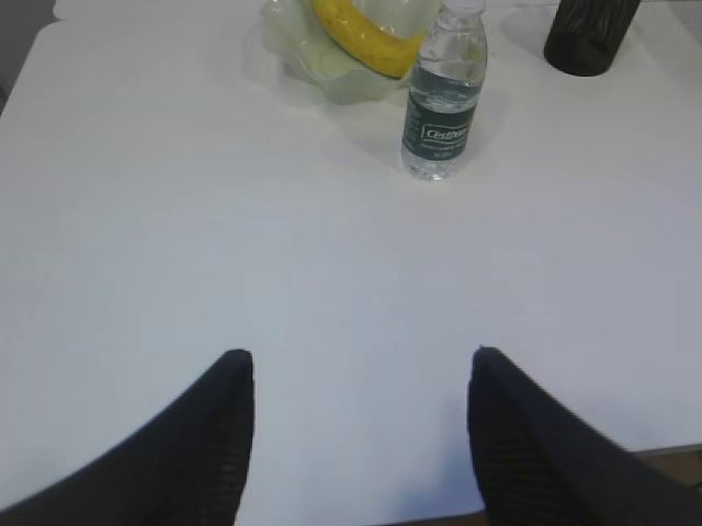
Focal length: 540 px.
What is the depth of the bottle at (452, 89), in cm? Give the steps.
Real size ≈ 5.6 cm
Endpoints: (410, 78), (477, 96)
Size in pixels = √((477 - 410)² + (96 - 78)²) = 69 px
Distance from the camera = focal length · real size / size in pixels = 540 · 5.6 / 69 = 43.8 cm
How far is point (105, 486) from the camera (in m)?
0.069
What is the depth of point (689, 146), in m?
0.544
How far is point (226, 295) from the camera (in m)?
0.432
